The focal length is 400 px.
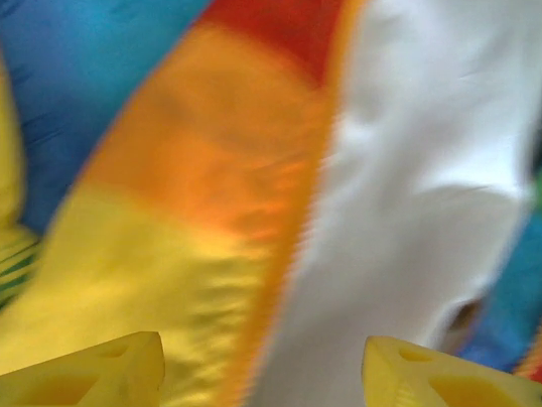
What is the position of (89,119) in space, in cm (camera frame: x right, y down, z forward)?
(-5.6, -2.6, 12.0)

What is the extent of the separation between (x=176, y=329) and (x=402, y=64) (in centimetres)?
12.8

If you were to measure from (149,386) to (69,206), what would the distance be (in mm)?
62

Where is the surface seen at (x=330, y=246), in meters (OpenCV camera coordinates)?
(0.022, 0.016, 0.144)

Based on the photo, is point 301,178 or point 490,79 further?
point 490,79

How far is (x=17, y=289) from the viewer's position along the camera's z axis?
0.361 ft

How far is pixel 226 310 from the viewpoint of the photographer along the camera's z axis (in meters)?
0.13

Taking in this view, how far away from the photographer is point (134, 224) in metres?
0.12

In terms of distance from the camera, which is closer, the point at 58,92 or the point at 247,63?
the point at 58,92

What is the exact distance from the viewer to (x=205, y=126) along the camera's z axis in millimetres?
132

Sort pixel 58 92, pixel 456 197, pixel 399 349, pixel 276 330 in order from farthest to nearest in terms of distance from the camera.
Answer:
pixel 456 197 → pixel 276 330 → pixel 58 92 → pixel 399 349

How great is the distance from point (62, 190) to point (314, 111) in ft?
0.29

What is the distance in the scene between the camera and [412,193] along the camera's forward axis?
0.16 m

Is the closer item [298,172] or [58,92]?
[58,92]

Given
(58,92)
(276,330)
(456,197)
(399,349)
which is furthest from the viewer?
(456,197)

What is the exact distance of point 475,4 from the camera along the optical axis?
157 mm

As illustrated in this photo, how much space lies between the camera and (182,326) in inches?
4.83

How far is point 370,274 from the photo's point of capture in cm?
15.3

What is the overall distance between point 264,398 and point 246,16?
13.3cm

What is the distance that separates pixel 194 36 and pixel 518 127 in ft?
0.45

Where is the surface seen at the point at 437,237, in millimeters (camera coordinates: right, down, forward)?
(67, 14, 161)

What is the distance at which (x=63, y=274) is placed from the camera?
0.378 ft

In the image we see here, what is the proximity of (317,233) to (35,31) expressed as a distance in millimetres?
109
